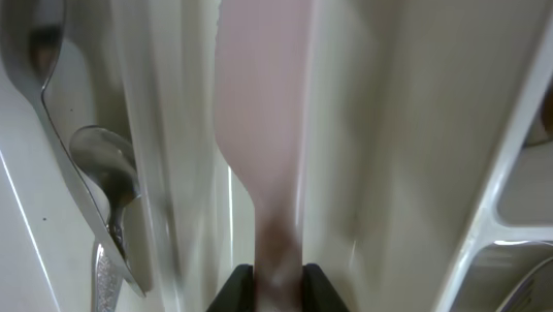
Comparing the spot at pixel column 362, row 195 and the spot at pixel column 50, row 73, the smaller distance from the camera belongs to the spot at pixel column 50, row 73.
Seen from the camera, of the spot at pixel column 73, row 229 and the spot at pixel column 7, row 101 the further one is the spot at pixel column 73, row 229.
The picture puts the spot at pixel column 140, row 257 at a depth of 14 cm.
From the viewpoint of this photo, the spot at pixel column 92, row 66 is 11 cm away.
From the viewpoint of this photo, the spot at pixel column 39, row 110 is 12 cm away.
